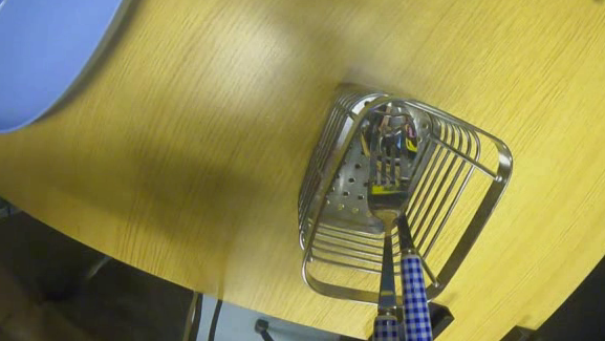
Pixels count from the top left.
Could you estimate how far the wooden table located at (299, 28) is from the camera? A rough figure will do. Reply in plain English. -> Looks like 21 centimeters.
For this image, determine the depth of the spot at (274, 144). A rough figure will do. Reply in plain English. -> The depth is 23 centimeters.
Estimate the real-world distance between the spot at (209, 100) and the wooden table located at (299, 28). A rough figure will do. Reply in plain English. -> Around 8 centimeters.
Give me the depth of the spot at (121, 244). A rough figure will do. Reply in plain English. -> I'd estimate 24 centimeters.
